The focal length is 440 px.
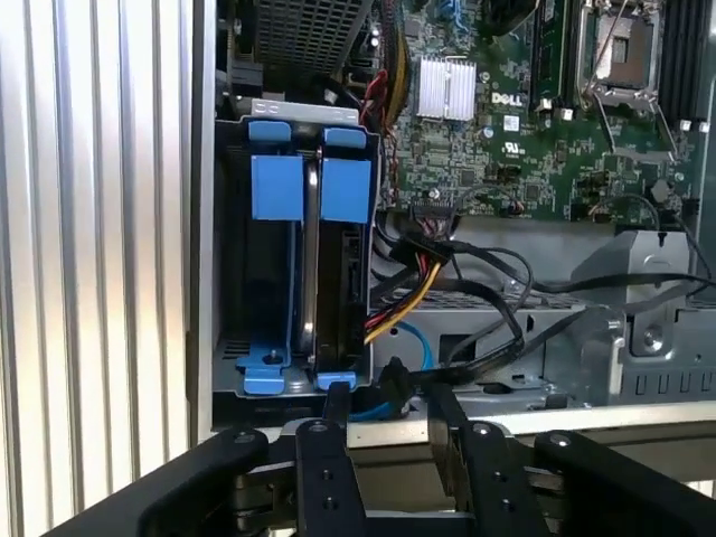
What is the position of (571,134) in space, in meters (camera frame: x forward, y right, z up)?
(0.363, 0.175, 0.115)

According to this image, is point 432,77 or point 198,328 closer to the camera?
point 198,328

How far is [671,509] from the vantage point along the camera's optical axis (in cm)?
8.2

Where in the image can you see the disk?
(340, 284)

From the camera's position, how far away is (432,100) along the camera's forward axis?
32.8 centimetres

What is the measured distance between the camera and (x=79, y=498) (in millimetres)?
331

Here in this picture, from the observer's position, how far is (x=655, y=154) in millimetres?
382

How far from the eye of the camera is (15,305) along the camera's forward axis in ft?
1.016

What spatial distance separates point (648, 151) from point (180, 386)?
0.437 meters

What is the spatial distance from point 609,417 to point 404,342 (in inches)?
4.34

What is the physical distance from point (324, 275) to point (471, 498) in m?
0.122

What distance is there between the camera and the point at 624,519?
9.1 cm

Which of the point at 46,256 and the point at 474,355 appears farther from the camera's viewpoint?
the point at 46,256

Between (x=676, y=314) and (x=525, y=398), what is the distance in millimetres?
145

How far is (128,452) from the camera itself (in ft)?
1.102

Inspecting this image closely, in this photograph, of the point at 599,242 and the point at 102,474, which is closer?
the point at 102,474

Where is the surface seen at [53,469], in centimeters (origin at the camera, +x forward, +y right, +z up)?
(32.5, -22.7, -14.5)

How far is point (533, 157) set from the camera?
14.07 inches
